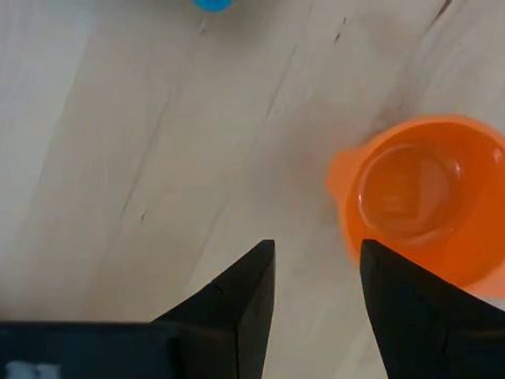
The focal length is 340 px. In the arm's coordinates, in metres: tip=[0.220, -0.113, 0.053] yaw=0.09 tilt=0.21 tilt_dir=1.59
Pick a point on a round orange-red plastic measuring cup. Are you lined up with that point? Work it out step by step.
Round orange-red plastic measuring cup: at (439, 200)
Going straight down, the gripper lands at: (303, 214)
Error right in the picture ≈ 0.061 m
Error up in the picture ≈ 0.009 m
Picture right, in the arm's axes = (cos(yaw), sin(yaw)) = (cos(0.09), sin(0.09)) = (0.996, 0.090)
Picture up, in the arm's axes = (-sin(yaw), cos(yaw)) = (-0.090, 0.996)
Move = error right * picture right + error up * picture up = 0.061 * (0.996, 0.090) + 0.009 * (-0.090, 0.996) = (0.060, 0.014) m
Goal = tip + move = (0.220, -0.113) + (0.060, 0.014) = (0.280, -0.099) m
Length of the move = sqrt(0.060^2 + 0.014^2) = 0.062 m
Lined up (within 0.02 m)? 0.062 >= 0.02, so no
